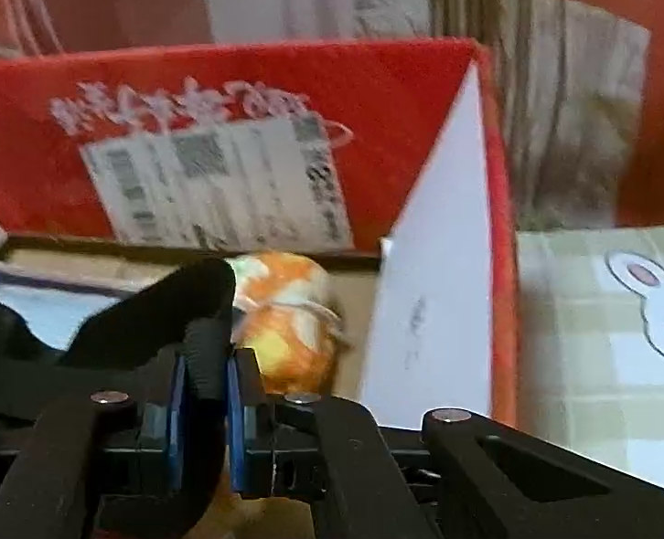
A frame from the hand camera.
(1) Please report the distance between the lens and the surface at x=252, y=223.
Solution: about 35.5cm
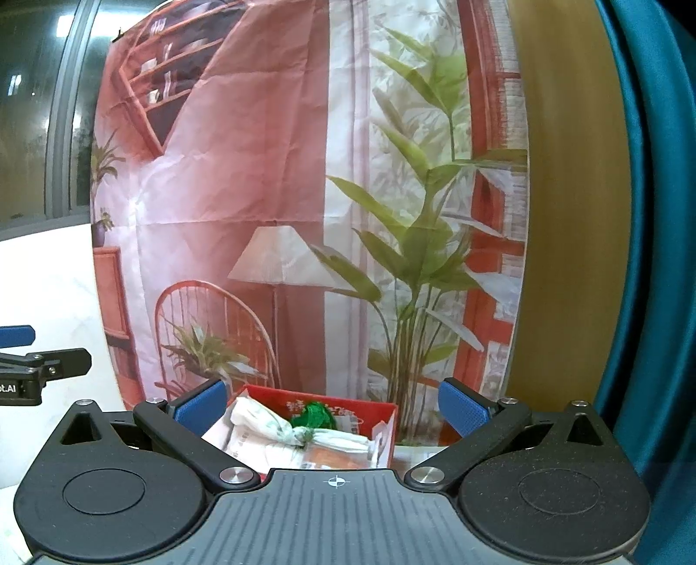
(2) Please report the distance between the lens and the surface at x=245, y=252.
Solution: about 69.6cm
